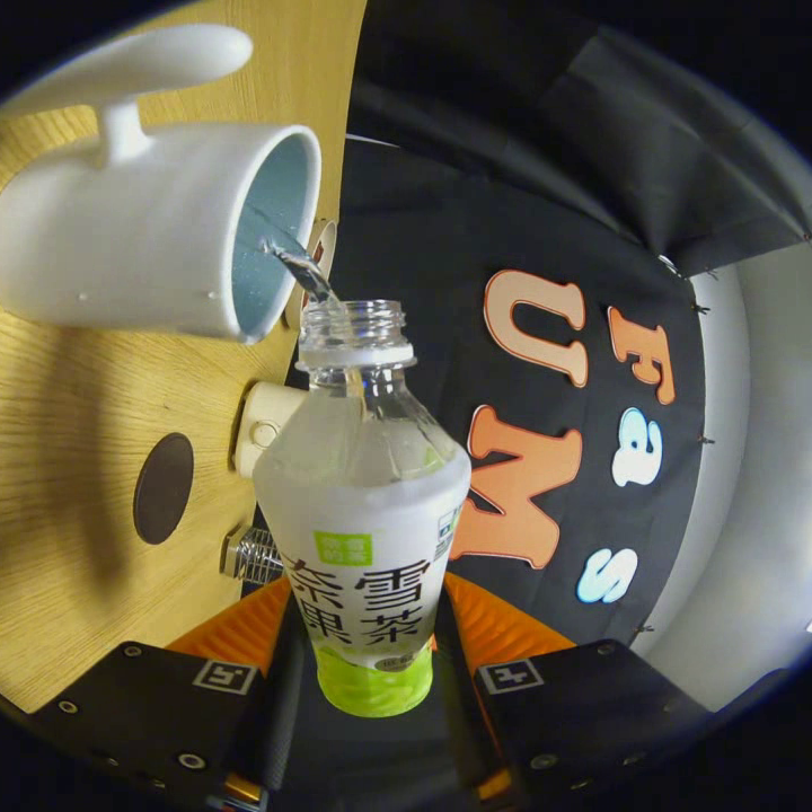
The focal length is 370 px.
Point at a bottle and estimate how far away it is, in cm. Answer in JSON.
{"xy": [360, 471], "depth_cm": 8.3}
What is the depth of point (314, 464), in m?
0.085
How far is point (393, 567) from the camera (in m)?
0.089
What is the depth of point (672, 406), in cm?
87.7
